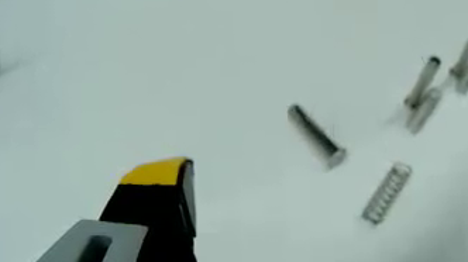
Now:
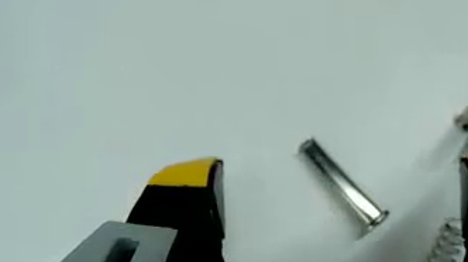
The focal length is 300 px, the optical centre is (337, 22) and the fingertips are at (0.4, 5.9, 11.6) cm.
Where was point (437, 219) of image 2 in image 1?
[386, 163]
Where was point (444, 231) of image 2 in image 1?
[392, 174]
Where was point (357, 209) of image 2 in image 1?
[326, 146]
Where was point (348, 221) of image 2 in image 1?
[319, 158]
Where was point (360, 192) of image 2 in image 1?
[330, 138]
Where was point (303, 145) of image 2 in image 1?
[290, 108]
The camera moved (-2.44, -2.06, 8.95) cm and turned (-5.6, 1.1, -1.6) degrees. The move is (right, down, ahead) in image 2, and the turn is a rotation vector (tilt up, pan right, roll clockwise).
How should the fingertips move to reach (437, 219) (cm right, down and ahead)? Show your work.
In image 1: (386, 163)
Lens distortion: too large to triangulate
Depth ≈ 13.6 cm
Right of the camera ≈ 5.7 cm
Down from the camera ≈ 11.1 cm
From the fingertips = (right, down, depth) - fingertips = (5.7, 11.1, 13.6) - (0.4, 5.9, 11.6) = (5.3, 5.2, 2.0) cm
Would closing now pinch that exact spot? no
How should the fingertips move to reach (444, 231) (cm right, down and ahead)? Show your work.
In image 1: (392, 174)
Lens distortion: too large to triangulate
Depth ≈ 12.9 cm
Right of the camera ≈ 6.0 cm
Down from the camera ≈ 11.7 cm
From the fingertips = (right, down, depth) - fingertips = (6.0, 11.7, 12.9) - (0.4, 5.9, 11.6) = (5.6, 5.8, 1.3) cm
Would closing now pinch that exact spot? no
